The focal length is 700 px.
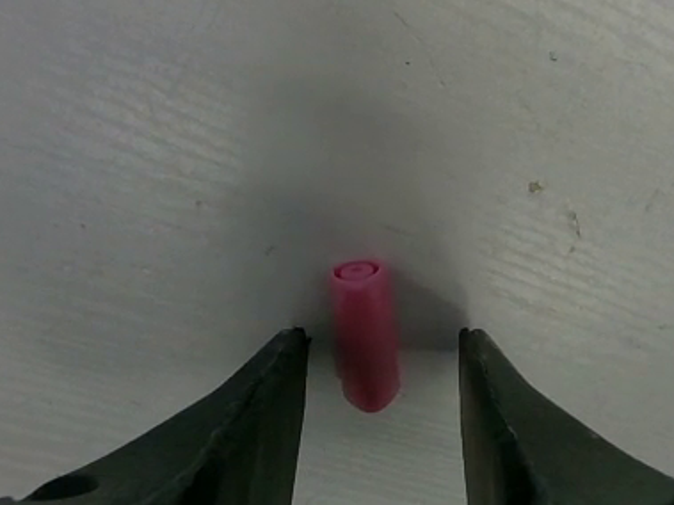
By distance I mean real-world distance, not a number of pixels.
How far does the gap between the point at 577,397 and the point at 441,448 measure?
0.034 metres

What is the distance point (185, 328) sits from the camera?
0.152 meters

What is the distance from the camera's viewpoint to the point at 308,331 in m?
0.152

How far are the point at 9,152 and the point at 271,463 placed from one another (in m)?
0.079

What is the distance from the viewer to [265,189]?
0.140 metres

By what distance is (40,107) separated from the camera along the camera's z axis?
0.135 meters

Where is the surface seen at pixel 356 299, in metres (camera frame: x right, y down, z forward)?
(0.004, 0.009, 0.142)

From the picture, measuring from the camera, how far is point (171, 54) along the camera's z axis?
0.427 ft

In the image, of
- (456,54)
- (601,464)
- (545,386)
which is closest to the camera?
(601,464)

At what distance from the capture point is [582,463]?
3.06 inches

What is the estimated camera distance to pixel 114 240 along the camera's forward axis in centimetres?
14.5

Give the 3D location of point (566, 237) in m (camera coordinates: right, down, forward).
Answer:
(0.048, -0.003, 0.142)

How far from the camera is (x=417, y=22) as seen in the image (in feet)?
0.413

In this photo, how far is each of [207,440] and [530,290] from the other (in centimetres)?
8.2

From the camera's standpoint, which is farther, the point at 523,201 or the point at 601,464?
the point at 523,201

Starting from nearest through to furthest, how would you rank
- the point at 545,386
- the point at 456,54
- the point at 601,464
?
the point at 601,464, the point at 456,54, the point at 545,386

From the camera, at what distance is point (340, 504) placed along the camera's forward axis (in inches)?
6.72

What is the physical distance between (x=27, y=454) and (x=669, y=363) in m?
0.147

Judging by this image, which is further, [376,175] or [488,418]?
[376,175]

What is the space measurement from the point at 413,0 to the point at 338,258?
53 mm

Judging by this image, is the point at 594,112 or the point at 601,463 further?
the point at 594,112

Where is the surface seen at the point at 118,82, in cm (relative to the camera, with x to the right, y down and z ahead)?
(-4.0, -3.1, 13.3)
